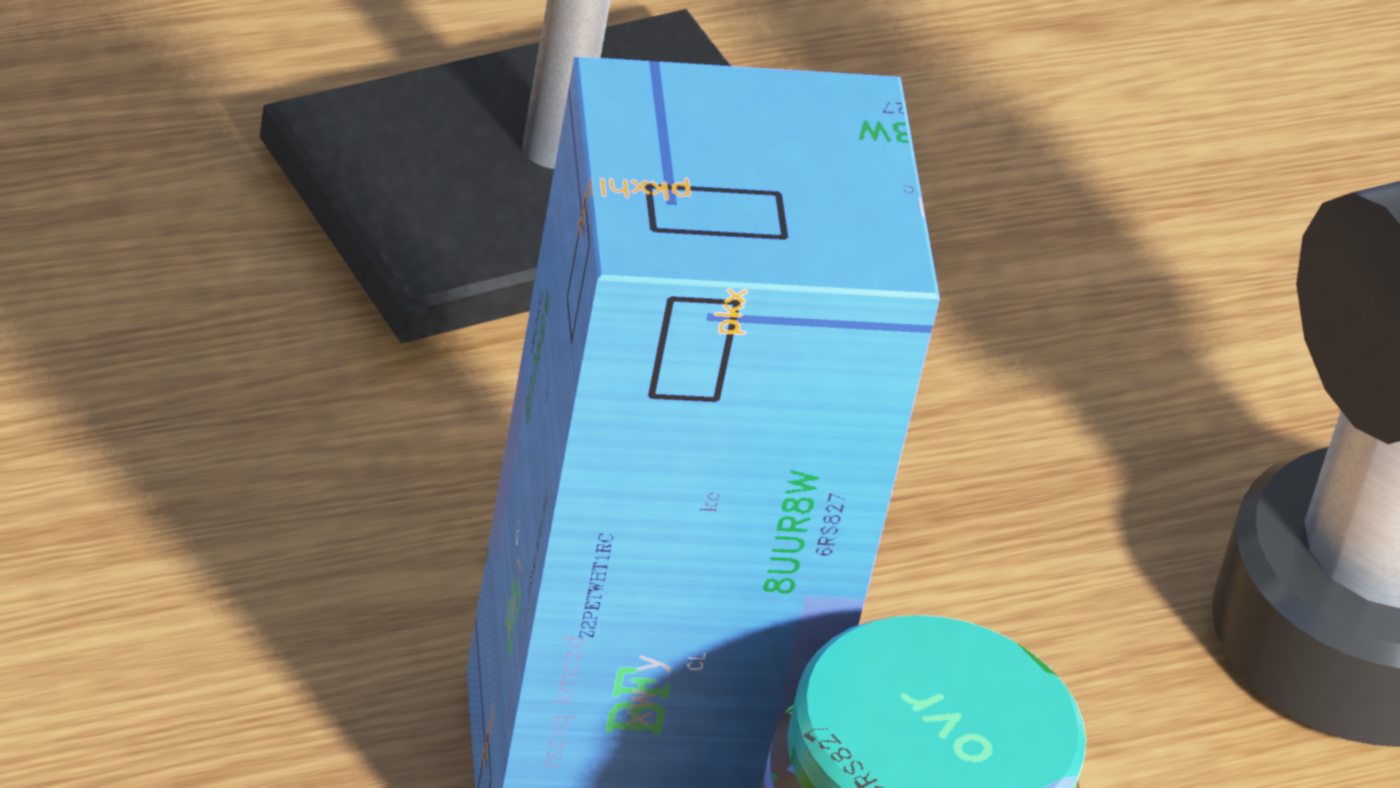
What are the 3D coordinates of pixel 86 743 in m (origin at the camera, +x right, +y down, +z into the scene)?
(-0.142, 0.081, 1.190)

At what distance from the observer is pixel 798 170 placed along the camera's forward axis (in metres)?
1.079

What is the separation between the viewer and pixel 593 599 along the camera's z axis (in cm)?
111.0

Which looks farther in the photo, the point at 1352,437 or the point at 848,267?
the point at 1352,437

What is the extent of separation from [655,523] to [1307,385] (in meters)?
0.303

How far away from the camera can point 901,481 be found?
1.296 m

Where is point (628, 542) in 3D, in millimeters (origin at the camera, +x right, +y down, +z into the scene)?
(-15, 32, 1098)

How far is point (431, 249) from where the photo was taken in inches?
51.57

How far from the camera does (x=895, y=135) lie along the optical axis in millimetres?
1092

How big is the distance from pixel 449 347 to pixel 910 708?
25.8 cm

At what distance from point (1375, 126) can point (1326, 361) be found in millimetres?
238

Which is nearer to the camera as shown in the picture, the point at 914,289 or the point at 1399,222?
the point at 914,289

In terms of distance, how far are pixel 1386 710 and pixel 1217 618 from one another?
0.168 ft

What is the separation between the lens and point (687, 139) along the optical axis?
1.081 metres

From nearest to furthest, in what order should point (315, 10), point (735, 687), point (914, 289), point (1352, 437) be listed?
1. point (914, 289)
2. point (735, 687)
3. point (1352, 437)
4. point (315, 10)

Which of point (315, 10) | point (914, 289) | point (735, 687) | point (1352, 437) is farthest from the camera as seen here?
point (315, 10)

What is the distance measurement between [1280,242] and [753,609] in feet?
1.048

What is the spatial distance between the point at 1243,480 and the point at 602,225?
30.9 cm

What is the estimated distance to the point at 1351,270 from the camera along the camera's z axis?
1.188 meters

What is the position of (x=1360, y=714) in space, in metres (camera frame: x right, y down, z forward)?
(0.159, 0.077, 1.241)

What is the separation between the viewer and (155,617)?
48.11 inches

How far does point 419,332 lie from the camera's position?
4.273ft
